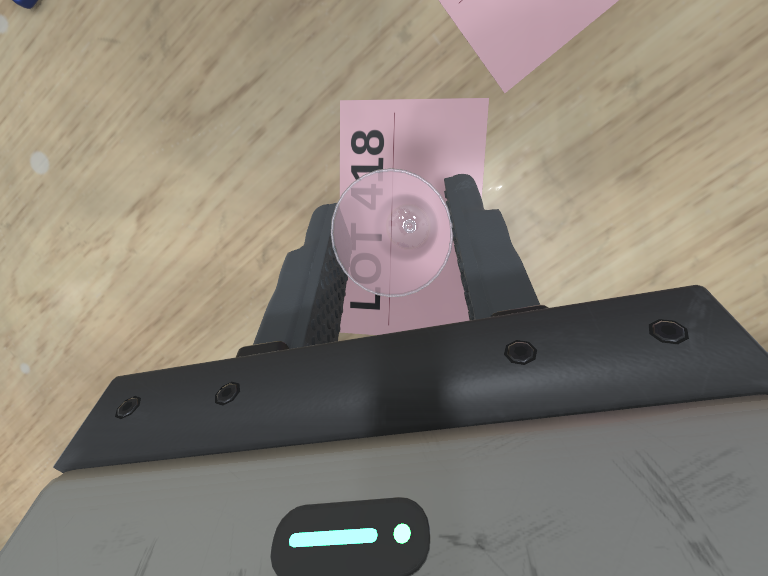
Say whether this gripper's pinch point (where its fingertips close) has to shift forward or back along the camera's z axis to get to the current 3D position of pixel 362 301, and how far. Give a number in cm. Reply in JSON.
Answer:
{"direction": "forward", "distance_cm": 6.9}

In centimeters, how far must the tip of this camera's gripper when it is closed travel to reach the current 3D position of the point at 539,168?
9.0

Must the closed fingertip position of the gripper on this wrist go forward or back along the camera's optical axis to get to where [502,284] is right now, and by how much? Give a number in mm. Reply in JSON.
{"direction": "back", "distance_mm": 61}

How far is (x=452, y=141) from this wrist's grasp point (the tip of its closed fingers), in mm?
71

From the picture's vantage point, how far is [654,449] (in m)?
0.044

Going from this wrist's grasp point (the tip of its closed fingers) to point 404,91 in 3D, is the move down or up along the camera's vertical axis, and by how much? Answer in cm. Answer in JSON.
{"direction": "up", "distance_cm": 7.1}

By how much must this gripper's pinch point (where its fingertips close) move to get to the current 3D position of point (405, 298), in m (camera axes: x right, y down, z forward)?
(0.008, 0.036, 0.065)

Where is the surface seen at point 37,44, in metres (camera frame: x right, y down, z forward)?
(-0.198, -0.139, 0.218)

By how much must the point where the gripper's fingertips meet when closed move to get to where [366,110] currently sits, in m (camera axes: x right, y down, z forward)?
(-0.014, -0.063, 0.049)

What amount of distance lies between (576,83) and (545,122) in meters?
0.021

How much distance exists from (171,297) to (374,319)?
12.8 centimetres

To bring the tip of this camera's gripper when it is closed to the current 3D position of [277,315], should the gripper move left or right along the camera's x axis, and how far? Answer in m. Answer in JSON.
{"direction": "left", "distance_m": 0.033}

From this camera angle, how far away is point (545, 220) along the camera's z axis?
196mm

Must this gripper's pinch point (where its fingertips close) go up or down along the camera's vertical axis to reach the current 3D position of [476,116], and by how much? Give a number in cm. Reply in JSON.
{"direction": "up", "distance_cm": 5.6}

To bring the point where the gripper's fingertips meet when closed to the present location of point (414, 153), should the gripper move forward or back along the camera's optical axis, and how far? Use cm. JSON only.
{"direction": "forward", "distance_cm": 4.9}

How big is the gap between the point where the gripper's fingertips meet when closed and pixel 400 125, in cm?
7.3

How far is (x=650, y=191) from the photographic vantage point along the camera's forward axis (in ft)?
0.613

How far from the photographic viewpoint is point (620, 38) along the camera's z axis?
17.6cm

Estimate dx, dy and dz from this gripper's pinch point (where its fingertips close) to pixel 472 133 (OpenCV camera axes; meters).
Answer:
(0.040, -0.049, 0.043)

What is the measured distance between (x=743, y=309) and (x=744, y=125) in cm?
8.8
